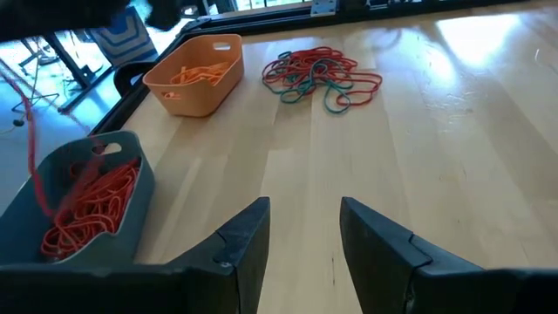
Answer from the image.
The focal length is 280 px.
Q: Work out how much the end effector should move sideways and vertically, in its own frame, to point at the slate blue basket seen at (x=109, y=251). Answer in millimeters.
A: Shift 149 millimeters to the left and 91 millimeters down.
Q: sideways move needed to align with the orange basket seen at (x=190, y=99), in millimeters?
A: Maybe 134 millimeters to the left.
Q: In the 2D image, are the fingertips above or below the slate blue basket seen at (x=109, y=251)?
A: The fingertips appear above the slate blue basket seen at (x=109, y=251) in the 2D image.
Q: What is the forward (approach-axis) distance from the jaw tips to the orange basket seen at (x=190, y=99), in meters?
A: About 0.287 meters.
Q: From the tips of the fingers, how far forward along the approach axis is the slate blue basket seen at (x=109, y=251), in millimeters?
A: Something like 89 millimeters.
